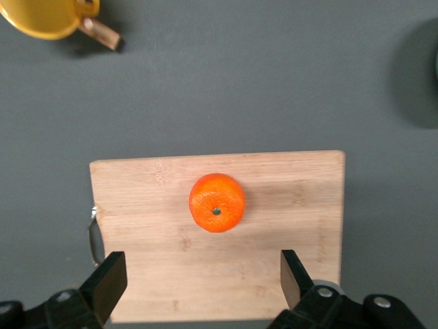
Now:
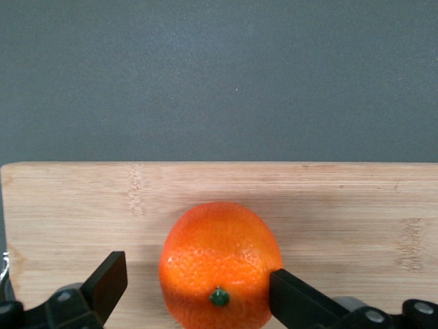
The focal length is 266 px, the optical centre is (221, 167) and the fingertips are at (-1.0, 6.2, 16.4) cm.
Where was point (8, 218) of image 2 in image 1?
[94, 189]
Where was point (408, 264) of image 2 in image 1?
[299, 203]
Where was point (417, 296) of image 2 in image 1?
[304, 219]
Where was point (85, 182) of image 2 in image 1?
[133, 169]
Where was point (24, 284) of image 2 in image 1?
[104, 223]
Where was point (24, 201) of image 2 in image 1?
[102, 180]
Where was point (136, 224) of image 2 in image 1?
[160, 189]
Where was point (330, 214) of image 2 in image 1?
[258, 179]
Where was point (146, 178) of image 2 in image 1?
[164, 165]
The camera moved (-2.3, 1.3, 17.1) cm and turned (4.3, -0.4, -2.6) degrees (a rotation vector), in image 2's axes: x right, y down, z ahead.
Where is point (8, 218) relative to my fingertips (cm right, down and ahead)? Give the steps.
Same point in image 1: (94, 189)
Lens distortion: small
Corrected for the turn = (94, 189) rotated by (-4.3, 0.4, 2.6) degrees = (94, 203)
Parallax in x = 94 − 8 = 86 px
Pixels from centre = 94 − 221 = -127 px
Depth = (focal length × move right − pixels from centre × move ahead) ÷ parallax = (266 × (-2.3) − (-127) × 17.1) ÷ 86 = (-611.8 − (-2171.7)) ÷ 86 = 1559.9 ÷ 86 = 18.1 cm
Right of the camera = (x − centre x) × depth ÷ focal length = (8 − 221) × 18.1 ÷ 266 = -14.5 cm
Down from the camera = (y − centre y) × depth ÷ focal length = (218 − 167) × 18.1 ÷ 266 = 3.5 cm
From the fingertips = (right, down, depth) − fingertips = (-14.5, 3.5, 18.1) − (-1.0, 6.2, 16.4) = (-13.5, -2.7, 1.7) cm
If I closed now, would that point be between the fingertips? no
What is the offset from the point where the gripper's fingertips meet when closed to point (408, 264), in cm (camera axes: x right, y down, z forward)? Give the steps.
Same point in image 1: (299, 203)
Lens distortion: small
Corrected for the turn = (299, 203) rotated by (-4.3, 0.4, 2.6) degrees = (300, 227)
Parallax in x = 300 − 408 = -108 px
Pixels from centre = 300 − 221 = 79 px
Depth = (focal length × move right − pixels from centre × move ahead) ÷ parallax = (266 × (-2.3) − 79 × 17.1) ÷ (-108) = (-611.8 − 1350.9) ÷ (-108) = -1962.7 ÷ (-108) = 18.2 cm
Right of the camera ≈ 13.0 cm
Down from the camera ≈ 6.7 cm
From the fingertips = (right, down, depth) − fingertips = (13.0, 6.7, 18.2) − (-1.0, 6.2, 16.4) = (14.0, 0.5, 1.8) cm
If I closed now, would that point be between the fingertips? no
